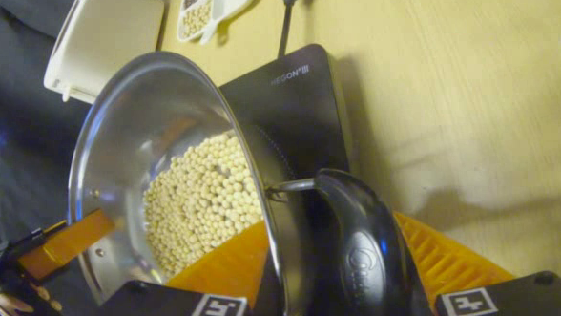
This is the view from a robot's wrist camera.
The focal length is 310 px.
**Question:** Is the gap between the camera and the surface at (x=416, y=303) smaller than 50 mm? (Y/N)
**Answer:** N.

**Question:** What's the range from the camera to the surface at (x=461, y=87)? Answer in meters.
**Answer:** Close to 0.150 m.

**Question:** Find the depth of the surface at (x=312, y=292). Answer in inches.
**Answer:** That's 4.7 in.

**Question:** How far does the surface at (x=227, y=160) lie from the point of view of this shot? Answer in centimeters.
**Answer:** Its depth is about 22.3 cm.

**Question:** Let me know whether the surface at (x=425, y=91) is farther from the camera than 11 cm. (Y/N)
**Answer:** Y.

